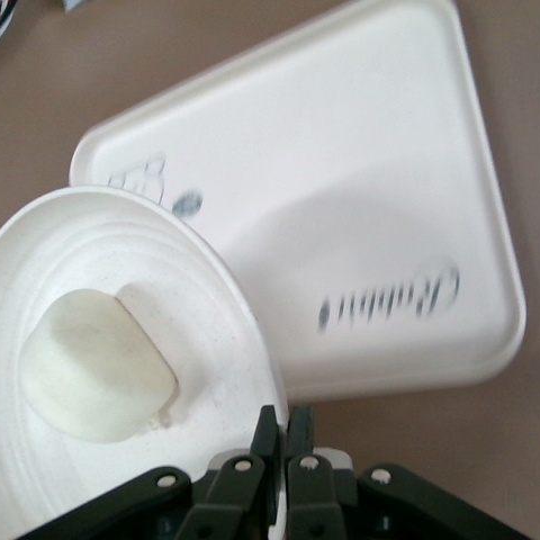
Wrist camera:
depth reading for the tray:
24.3 cm.
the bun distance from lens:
17.5 cm.
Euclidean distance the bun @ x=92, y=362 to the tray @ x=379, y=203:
16.2 cm.
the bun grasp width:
6.1 cm.
